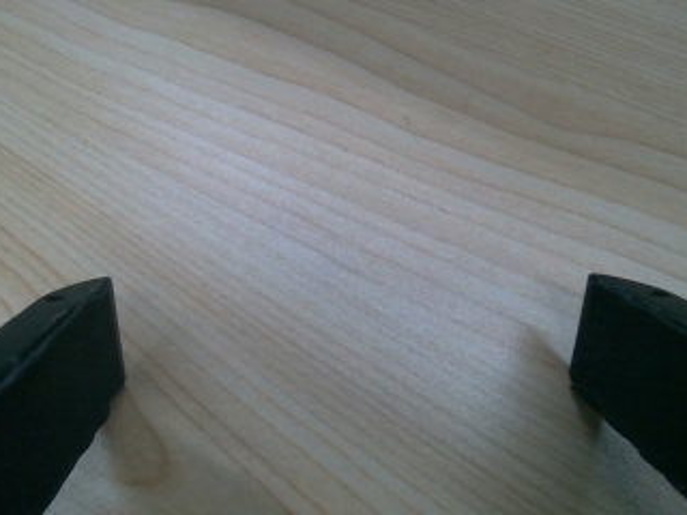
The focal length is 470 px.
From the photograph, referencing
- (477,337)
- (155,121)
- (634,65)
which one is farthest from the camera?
(634,65)

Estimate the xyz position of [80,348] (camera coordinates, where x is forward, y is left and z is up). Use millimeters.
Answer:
(66, 39, -14)

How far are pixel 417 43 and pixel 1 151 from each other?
123 millimetres

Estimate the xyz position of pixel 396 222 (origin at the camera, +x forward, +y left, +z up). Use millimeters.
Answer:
(116, -13, 9)

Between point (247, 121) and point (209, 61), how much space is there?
27 mm

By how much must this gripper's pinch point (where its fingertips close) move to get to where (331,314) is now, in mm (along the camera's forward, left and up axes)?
(-9, 2, -6)

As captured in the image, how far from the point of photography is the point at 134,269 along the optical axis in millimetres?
104

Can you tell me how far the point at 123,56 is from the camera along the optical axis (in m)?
0.14

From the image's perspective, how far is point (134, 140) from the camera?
121 mm

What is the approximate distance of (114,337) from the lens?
0.08 meters

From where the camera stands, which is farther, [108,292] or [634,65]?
[634,65]

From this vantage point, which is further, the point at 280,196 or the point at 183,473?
the point at 280,196

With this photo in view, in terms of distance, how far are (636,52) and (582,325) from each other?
4.30 inches

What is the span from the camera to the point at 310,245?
11.1 centimetres

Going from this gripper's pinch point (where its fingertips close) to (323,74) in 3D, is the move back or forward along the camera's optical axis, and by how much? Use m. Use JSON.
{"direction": "forward", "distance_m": 0.024}

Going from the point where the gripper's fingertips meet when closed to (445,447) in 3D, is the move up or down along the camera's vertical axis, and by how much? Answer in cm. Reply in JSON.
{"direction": "down", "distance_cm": 3.1}

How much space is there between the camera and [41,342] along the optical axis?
59 mm

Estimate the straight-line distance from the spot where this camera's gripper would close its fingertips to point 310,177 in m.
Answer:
0.03

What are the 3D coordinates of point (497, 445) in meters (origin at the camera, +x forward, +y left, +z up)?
(0.094, -0.030, -0.037)

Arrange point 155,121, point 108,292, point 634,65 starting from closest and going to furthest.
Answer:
1. point 108,292
2. point 155,121
3. point 634,65

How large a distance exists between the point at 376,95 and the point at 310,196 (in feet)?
0.13

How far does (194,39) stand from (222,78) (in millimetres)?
19

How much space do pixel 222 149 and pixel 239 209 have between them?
0.78 inches

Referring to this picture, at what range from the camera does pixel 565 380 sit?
0.10 m

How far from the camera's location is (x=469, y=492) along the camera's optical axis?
0.09 metres

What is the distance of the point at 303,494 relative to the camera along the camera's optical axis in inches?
3.42

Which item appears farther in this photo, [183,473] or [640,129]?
[640,129]
